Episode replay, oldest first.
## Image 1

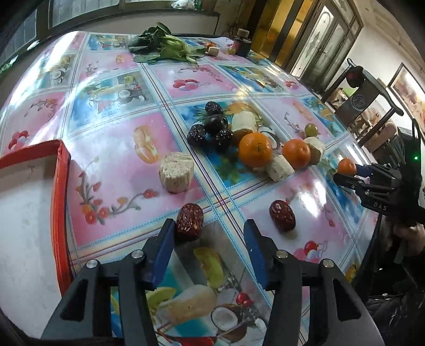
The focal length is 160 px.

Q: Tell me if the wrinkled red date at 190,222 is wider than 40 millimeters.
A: No.
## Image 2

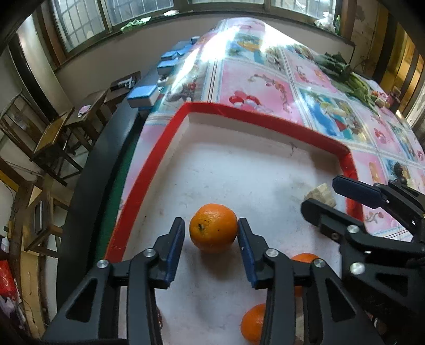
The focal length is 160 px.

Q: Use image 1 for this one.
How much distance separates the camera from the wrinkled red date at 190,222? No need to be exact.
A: The distance from the camera to the wrinkled red date at 190,222 is 110 millimeters.
